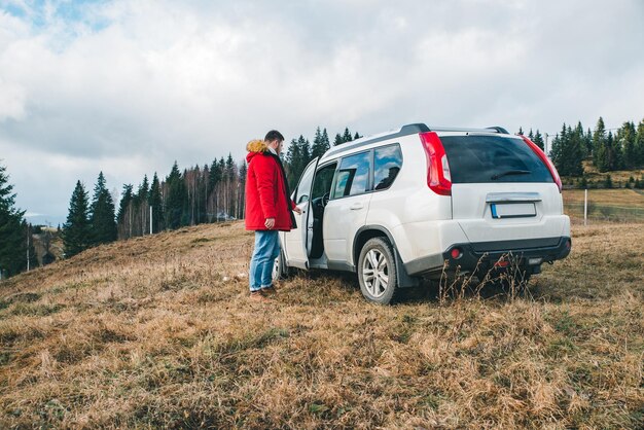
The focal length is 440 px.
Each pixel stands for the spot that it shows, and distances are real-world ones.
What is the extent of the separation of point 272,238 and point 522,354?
3374mm

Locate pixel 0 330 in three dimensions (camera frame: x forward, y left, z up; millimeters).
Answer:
(4410, 3226, -1161)

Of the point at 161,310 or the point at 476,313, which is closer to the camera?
the point at 476,313

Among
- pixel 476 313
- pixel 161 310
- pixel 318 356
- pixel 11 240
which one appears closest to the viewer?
pixel 318 356

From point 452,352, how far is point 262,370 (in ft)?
4.52

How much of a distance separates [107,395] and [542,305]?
4194mm

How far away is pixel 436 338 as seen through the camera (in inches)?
137

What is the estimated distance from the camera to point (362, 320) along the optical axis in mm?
4207

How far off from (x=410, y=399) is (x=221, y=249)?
20.7m

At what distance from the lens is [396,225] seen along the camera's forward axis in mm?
4594

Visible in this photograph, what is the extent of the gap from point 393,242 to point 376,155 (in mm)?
1135

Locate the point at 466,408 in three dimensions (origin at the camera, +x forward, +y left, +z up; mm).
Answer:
(2488, -818, -1098)

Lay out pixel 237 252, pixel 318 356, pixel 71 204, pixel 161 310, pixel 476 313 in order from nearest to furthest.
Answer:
pixel 318 356, pixel 476 313, pixel 161 310, pixel 237 252, pixel 71 204

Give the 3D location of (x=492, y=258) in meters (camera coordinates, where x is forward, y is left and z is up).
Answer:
(4.27, -1.65, -0.42)

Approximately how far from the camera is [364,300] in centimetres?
531

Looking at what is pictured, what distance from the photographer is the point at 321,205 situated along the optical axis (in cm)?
628

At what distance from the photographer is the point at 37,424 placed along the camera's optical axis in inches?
99.0

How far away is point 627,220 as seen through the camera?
2606cm

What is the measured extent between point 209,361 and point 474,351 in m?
1.96

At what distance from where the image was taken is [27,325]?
15.0 ft

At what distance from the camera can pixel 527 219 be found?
450 centimetres

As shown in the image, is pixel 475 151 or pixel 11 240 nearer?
pixel 475 151

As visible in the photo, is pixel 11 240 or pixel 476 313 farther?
pixel 11 240
